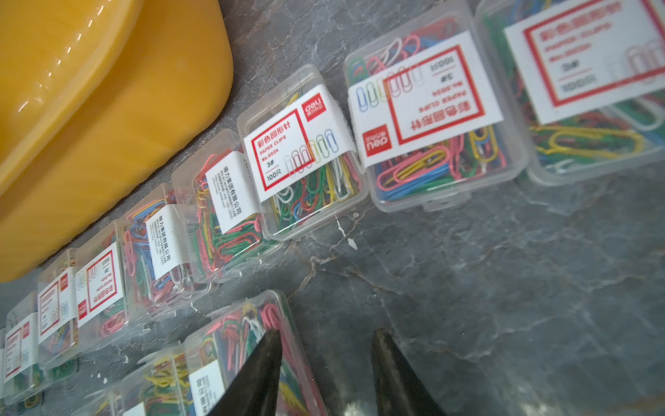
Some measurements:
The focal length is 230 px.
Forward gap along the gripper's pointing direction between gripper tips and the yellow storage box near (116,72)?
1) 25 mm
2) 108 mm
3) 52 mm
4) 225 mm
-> 3) 52 mm
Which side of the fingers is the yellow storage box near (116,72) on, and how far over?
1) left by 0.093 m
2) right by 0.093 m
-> 1) left by 0.093 m
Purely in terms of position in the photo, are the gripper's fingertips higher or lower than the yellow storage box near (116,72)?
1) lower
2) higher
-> 1) lower
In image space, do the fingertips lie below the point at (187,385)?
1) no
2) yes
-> 1) no
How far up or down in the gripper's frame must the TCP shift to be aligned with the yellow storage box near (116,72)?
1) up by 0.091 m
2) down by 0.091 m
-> 1) up by 0.091 m
